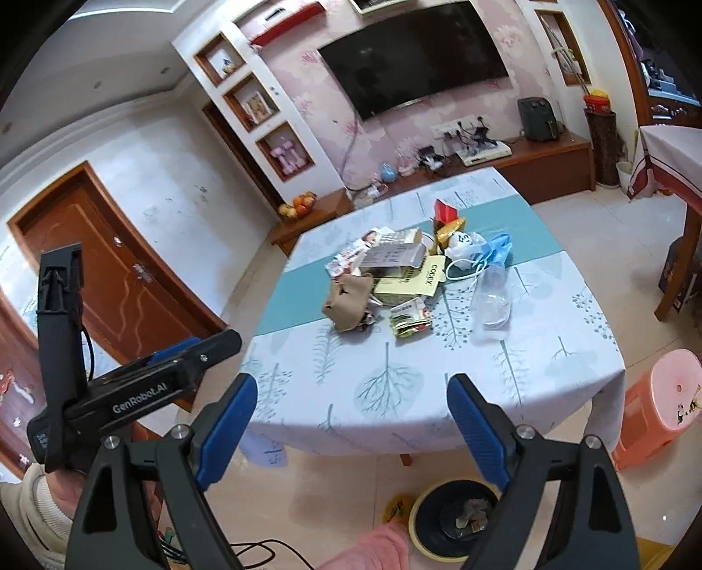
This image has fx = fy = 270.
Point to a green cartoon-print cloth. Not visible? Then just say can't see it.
can't see it
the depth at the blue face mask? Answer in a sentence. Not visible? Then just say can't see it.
The distance from the camera to the blue face mask is 0.357 metres.
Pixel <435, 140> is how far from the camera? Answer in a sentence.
From where the picture was taken, pixel <435, 140> is about 1.535 metres away.
